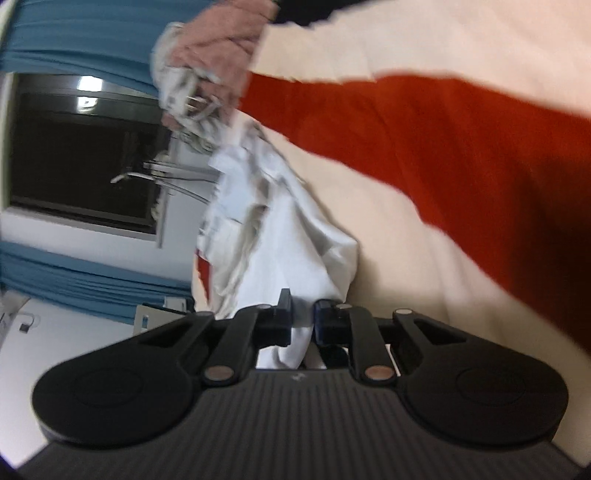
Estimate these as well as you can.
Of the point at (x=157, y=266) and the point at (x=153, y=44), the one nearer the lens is the point at (x=153, y=44).
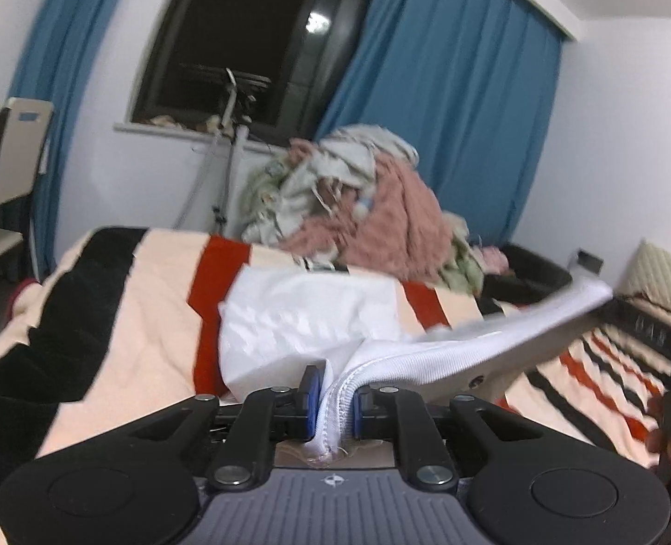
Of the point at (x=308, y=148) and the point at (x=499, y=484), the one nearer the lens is the point at (x=499, y=484).
